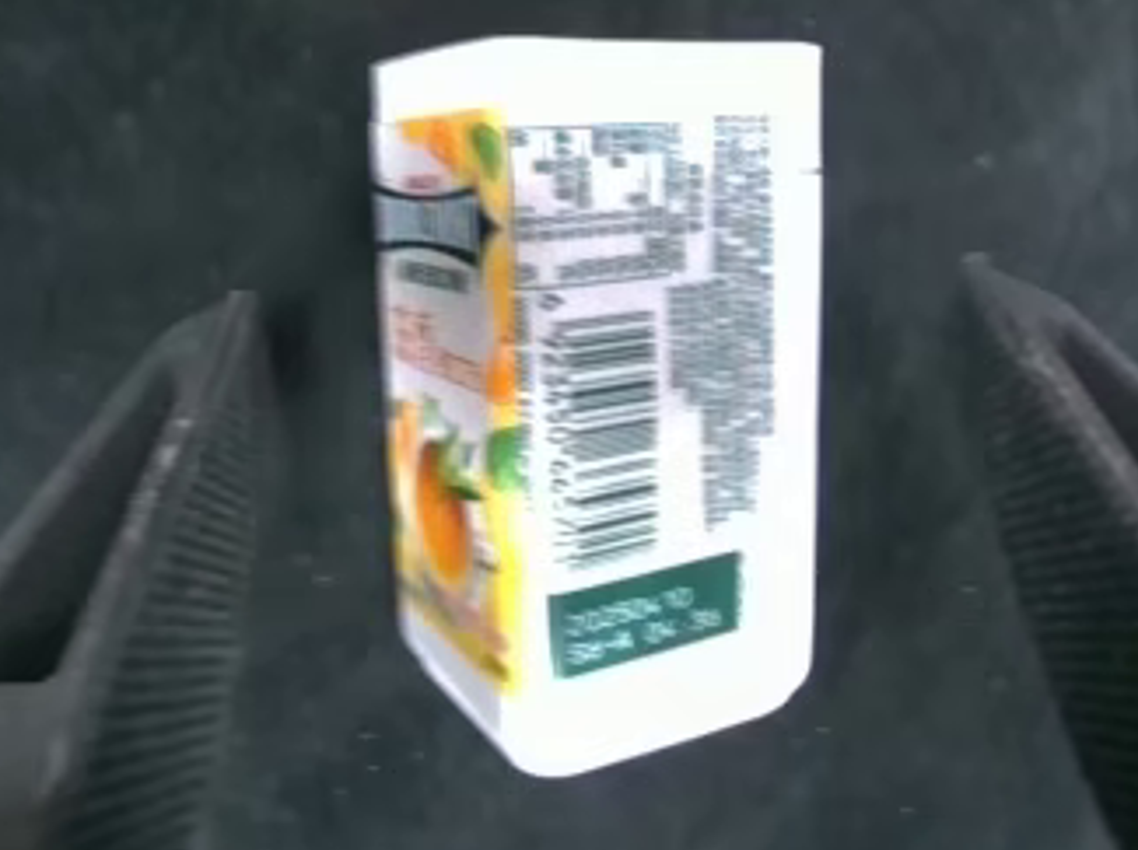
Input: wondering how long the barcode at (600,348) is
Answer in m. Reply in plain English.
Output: At its longest, the barcode at (600,348) measures roughly 0.026 metres.
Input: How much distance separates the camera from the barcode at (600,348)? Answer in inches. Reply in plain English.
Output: In this image, the depth of the barcode at (600,348) is roughly 4.6 inches.
